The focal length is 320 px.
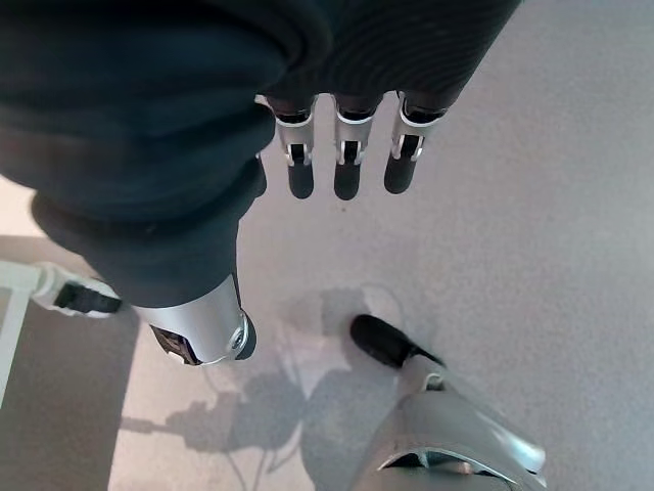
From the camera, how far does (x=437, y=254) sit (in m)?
0.65

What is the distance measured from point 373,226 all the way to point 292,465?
0.48m

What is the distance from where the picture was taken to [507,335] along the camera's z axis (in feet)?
1.99

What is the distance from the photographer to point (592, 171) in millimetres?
655

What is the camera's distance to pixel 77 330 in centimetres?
68.5

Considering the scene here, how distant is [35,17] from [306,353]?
0.63 m

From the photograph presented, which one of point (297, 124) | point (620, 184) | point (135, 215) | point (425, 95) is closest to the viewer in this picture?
point (135, 215)

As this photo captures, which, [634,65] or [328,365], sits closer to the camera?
[328,365]

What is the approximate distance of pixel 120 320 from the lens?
2.234ft

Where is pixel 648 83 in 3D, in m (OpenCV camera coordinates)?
(0.727, -0.386, 0.683)

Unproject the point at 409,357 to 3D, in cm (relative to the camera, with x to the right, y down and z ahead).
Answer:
(16.8, 16.8, 56.3)

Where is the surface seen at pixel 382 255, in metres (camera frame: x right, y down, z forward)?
(0.142, -0.012, 0.657)

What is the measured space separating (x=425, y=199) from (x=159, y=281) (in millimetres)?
654

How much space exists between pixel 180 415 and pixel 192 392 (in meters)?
0.05

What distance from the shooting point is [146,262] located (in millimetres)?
88

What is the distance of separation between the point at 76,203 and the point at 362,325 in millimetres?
580

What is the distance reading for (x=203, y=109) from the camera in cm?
6.3

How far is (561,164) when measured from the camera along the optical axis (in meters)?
0.66

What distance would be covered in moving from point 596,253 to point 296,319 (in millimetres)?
593

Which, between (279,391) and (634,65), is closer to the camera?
(279,391)

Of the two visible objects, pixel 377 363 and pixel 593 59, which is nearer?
pixel 377 363

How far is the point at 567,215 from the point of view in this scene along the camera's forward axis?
641mm

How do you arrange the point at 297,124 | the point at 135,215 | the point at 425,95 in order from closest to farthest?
the point at 135,215 < the point at 425,95 < the point at 297,124
